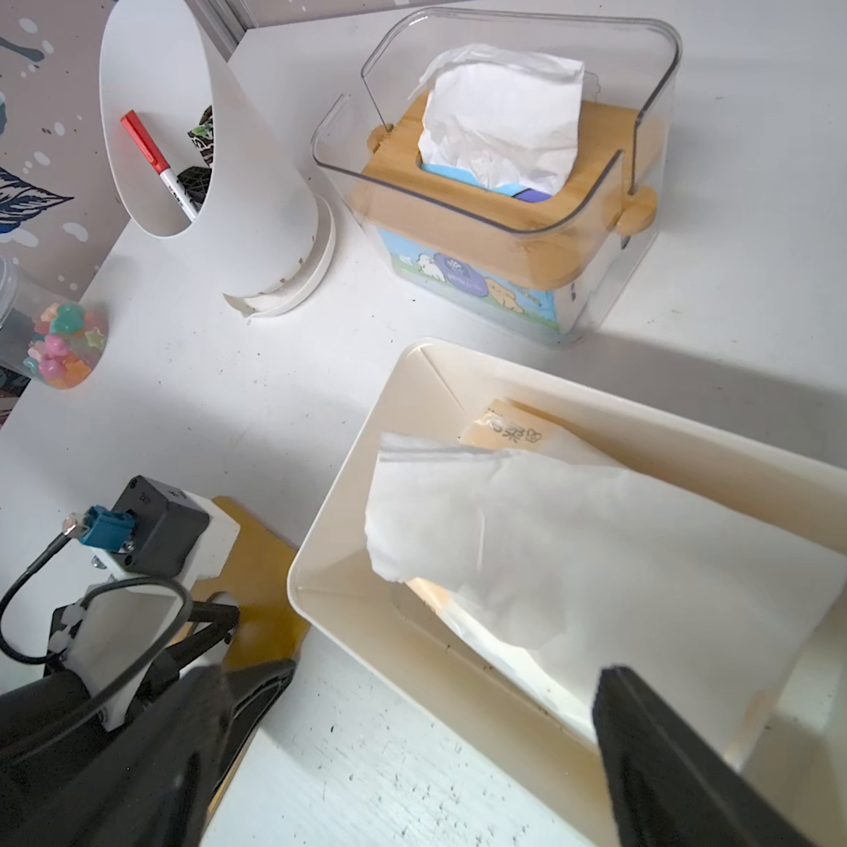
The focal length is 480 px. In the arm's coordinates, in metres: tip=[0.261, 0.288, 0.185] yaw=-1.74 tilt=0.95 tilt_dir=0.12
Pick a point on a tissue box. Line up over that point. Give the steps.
Tissue box: pixel (533, 266)
Spot straight below the gripper: (509, 673)
Error right in the image ≈ 0.028 m
Error up in the image ≈ 0.170 m
Image right, in the arm's axes = (cos(yaw), sin(yaw)) = (cos(-1.74), sin(-1.74)) = (-0.168, -0.986)
Image up, in the arm's axes = (-sin(yaw), cos(yaw)) = (0.986, -0.168)
Move = error right × image right + error up × image up = 0.028 × (-0.168, -0.986) + 0.170 × (0.986, -0.168) = (0.163, -0.056) m
Target = tip + move = (0.261, 0.288) + (0.163, -0.056) = (0.424, 0.232) m
Distance to move = √(0.163² + (-0.056)²) = 0.172 m
Lined up already (within 0.02 m)? 0.172 ≥ 0.02, so no
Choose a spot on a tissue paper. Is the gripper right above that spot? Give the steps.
Tissue paper: pixel (505, 101)
Spot straight below the gripper: (509, 673)
Error right in the image ≈ 0.025 m
Error up in the image ≈ 0.239 m
Image right, in the arm's axes = (cos(yaw), sin(yaw)) = (cos(-1.74), sin(-1.74)) = (-0.168, -0.986)
Image up, in the arm's axes = (-sin(yaw), cos(yaw)) = (0.986, -0.168)
Move = error right × image right + error up × image up = 0.025 × (-0.168, -0.986) + 0.239 × (0.986, -0.168) = (0.231, -0.065) m
Target = tip + move = (0.261, 0.288) + (0.231, -0.065) = (0.492, 0.223) m
Distance to move = √(0.231² + (-0.065)²) = 0.240 m
Lined up (within 0.02 m)? 0.240 ≥ 0.02, so no
